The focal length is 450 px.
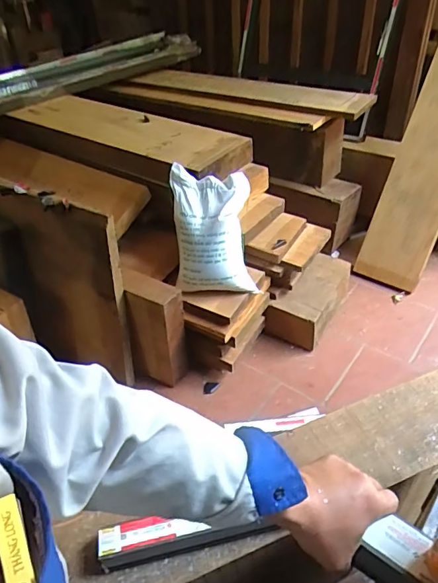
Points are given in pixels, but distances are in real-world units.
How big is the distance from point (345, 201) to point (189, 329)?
3.516ft

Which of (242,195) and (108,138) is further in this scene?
(108,138)

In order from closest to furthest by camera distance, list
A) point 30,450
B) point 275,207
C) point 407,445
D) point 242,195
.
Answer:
point 30,450
point 407,445
point 242,195
point 275,207

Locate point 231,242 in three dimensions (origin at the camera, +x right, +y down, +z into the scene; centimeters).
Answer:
(4.5, -18.2, 167.0)

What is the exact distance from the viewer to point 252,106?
7.501 ft

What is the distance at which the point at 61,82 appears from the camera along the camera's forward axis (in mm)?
2581

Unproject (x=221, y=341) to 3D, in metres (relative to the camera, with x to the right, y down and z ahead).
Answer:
(0.012, 0.196, 1.779)

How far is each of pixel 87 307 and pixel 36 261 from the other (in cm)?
29.0

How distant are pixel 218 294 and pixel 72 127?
1081 mm

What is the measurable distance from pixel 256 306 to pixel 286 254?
26.0 centimetres

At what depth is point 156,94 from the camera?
2.676 metres

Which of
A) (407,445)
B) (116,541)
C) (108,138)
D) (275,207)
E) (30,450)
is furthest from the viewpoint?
(108,138)

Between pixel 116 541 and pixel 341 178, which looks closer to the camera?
pixel 116 541

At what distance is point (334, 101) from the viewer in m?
2.213

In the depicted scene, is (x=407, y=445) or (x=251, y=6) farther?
(x=251, y=6)

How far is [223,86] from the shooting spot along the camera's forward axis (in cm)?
243.5

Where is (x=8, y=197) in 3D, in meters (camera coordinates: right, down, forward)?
(-0.793, -0.354, 1.712)

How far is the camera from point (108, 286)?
1614 millimetres

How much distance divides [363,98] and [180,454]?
2.174 m

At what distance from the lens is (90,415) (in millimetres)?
335

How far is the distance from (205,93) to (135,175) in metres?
0.764

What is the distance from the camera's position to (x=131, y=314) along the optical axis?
68.60 inches

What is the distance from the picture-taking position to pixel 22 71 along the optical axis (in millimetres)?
2478
